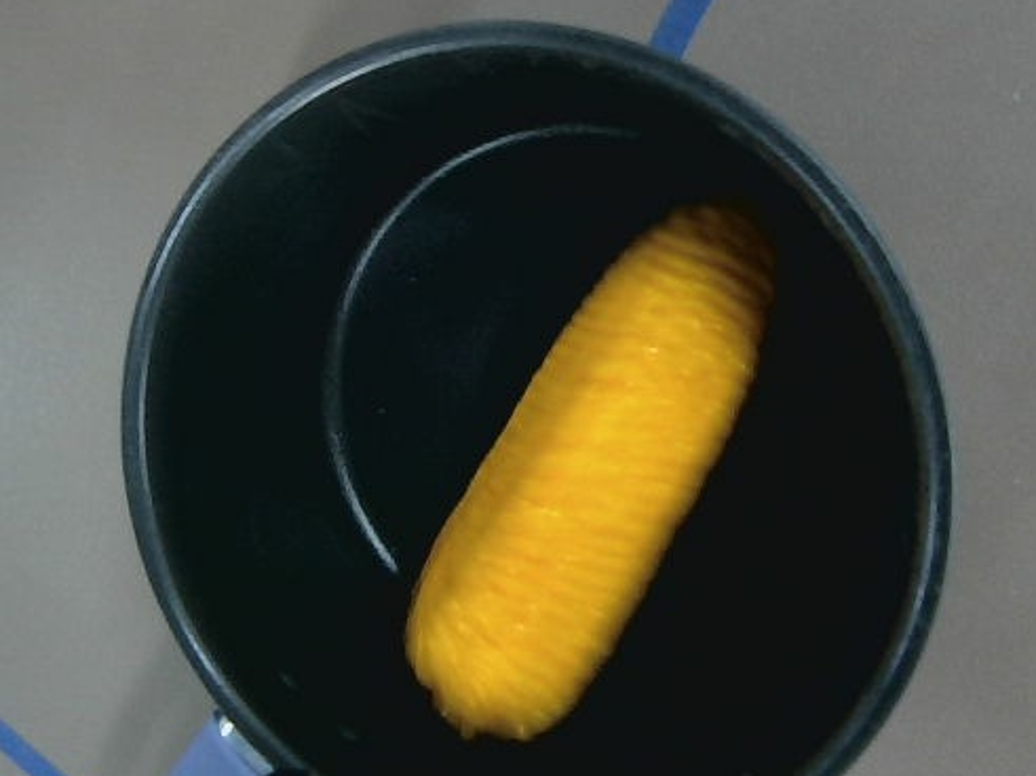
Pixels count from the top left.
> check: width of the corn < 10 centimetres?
yes
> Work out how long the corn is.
It's about 13.7 centimetres long.
